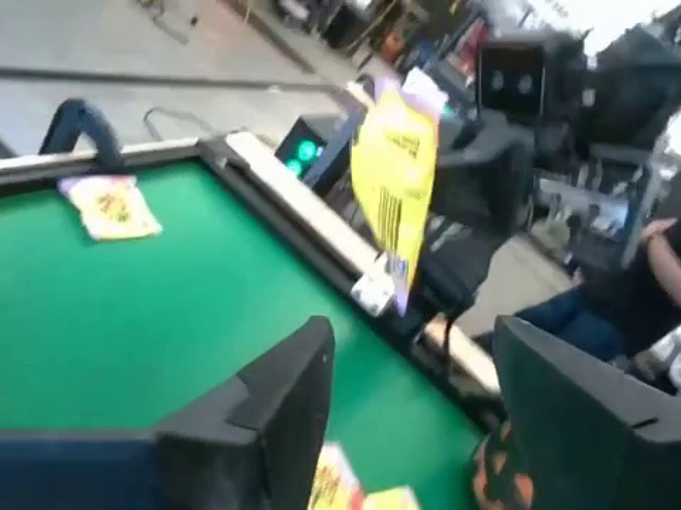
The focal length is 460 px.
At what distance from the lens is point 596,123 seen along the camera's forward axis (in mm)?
287

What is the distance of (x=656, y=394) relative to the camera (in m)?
0.06

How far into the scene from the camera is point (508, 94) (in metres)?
0.27

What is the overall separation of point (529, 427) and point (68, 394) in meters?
0.35

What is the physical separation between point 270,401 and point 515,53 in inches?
9.98

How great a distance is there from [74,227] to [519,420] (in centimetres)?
46.5

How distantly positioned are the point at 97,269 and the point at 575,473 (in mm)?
445

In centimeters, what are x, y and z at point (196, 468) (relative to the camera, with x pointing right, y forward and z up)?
(-1.3, 4.2, -1.9)

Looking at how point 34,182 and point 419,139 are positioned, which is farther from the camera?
point 34,182

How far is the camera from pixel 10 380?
32.8cm

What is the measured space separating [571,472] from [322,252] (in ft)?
1.97

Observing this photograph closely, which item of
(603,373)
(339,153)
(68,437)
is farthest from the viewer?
(339,153)

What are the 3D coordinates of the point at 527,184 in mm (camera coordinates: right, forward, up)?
(99, 236, 37)

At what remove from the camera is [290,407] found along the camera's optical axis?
0.227ft

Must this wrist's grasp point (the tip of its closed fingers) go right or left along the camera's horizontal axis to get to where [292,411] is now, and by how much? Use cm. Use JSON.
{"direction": "left", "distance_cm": 2.6}

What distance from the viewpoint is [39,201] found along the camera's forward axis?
0.45m

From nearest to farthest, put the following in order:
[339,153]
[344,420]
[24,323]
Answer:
[24,323] → [344,420] → [339,153]

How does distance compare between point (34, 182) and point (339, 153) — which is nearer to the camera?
point (34, 182)

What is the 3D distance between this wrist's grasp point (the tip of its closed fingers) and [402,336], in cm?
51.9

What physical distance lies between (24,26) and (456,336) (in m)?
2.62

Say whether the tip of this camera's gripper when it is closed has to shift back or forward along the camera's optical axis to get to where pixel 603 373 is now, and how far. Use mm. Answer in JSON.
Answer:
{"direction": "back", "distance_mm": 37}

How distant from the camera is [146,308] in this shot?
0.43 meters

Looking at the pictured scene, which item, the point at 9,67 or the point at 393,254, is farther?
the point at 9,67

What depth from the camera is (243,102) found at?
3246 mm

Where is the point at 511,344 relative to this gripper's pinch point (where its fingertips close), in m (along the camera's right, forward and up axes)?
(0.016, -0.017, 0.001)

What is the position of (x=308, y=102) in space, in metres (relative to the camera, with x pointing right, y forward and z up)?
(-0.268, 4.018, 1.319)

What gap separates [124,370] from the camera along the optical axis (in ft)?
1.24
